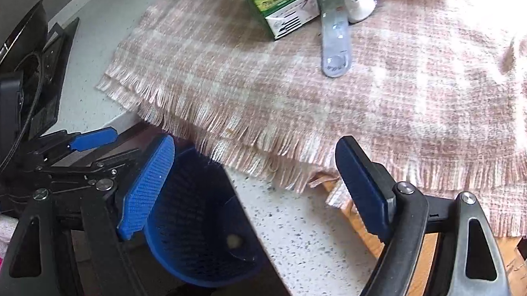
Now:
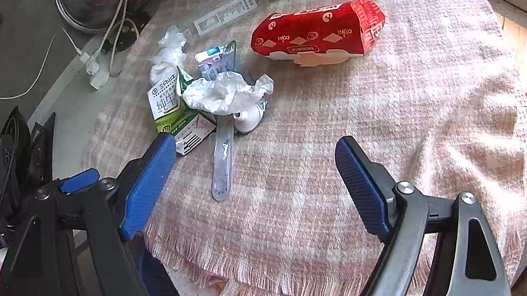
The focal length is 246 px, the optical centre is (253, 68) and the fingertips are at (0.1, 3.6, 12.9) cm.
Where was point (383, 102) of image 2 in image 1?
[475, 20]
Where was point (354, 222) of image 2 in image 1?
[477, 98]
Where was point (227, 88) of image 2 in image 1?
out of view
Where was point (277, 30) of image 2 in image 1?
out of view
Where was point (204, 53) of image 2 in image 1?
out of view
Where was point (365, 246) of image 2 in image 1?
[487, 123]
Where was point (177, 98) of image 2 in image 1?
out of view
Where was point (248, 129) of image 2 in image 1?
[359, 17]
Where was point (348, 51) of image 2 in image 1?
out of view
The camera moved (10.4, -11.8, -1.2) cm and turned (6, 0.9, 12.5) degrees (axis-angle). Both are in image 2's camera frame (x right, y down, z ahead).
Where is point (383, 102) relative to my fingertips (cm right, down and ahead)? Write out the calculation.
Same point in image 1: (475, 20)
Lens distortion: too large to triangulate
Estimated depth ≈ 20.9 cm
Right of the camera ≈ 12.4 cm
Down from the camera ≈ 3.2 cm
From the fingertips = (right, down, depth) − fingertips = (12.4, 3.2, 20.9) − (0.1, 3.6, 12.9) = (12.3, -0.4, 8.0) cm
Between the fingers? no
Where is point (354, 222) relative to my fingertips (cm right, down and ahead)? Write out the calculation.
Same point in image 1: (477, 98)
Lens distortion: too large to triangulate
Estimated depth ≈ 15.1 cm
Right of the camera ≈ 7.8 cm
Down from the camera ≈ 11.9 cm
From the fingertips = (right, down, depth) − fingertips = (7.8, 11.9, 15.1) − (0.1, 3.6, 12.9) = (7.7, 8.3, 2.2) cm
Between the fingers? no
